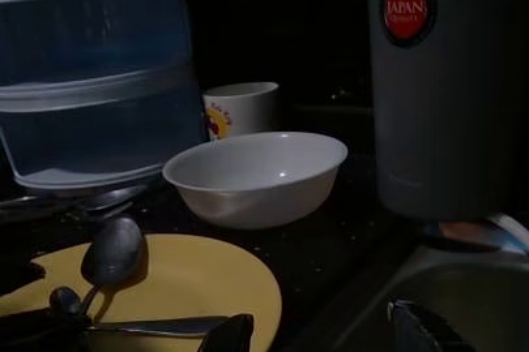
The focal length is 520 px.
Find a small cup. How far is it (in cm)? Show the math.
Pixel: (239, 108)
Edge pixels: (207, 114), (275, 105)
Size in pixels = sqrt((275 - 207)^2 + (114 - 105)^2) = 69 px
Physical size ≈ 7.5 cm
Distance = focal length * physical size / size in pixels = 520 * 7.5 / 69 = 56.5 cm
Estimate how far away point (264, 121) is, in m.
0.559
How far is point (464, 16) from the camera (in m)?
0.340
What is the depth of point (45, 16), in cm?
49.7
